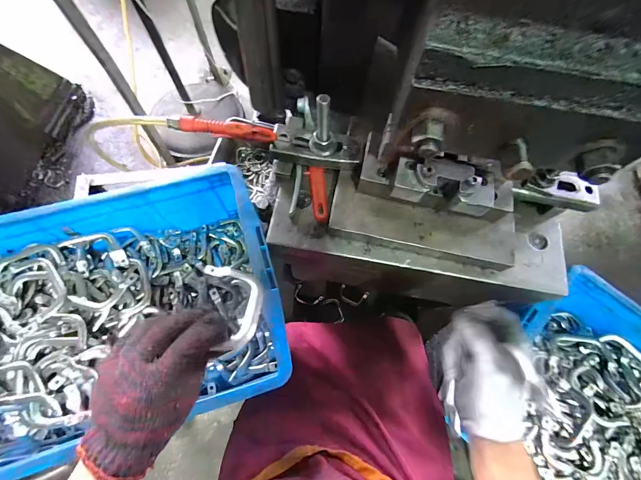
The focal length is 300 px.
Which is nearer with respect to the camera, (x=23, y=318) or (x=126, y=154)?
(x=23, y=318)

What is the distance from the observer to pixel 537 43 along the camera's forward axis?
0.189 m

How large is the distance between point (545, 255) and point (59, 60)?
7.561ft

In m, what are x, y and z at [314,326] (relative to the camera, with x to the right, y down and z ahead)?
(-0.014, 0.215, 0.740)

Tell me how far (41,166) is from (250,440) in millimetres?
1571

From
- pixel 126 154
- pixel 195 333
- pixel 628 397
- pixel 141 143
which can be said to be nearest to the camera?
pixel 195 333

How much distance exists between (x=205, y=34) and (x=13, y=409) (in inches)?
51.27

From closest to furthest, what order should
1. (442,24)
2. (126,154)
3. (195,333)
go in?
(442,24) → (195,333) → (126,154)

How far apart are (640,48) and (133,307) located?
0.637 metres

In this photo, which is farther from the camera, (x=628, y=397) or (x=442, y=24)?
(x=628, y=397)

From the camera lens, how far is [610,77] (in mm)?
191

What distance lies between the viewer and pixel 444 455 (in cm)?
44.4

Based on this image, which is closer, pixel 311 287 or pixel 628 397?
pixel 628 397

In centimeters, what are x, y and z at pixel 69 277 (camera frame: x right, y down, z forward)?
(-39.1, 5.8, 46.5)

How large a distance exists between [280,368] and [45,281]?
0.401m

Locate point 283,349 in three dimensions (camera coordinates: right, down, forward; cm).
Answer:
(-4.9, 14.6, 39.7)

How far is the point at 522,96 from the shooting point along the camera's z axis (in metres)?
0.209

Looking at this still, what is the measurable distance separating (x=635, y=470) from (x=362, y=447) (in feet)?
1.458

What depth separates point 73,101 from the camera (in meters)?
1.476

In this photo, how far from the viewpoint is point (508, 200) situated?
0.400 meters

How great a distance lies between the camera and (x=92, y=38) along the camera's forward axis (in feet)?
2.567

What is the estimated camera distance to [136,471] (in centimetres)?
26.6

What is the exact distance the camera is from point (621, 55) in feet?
0.619
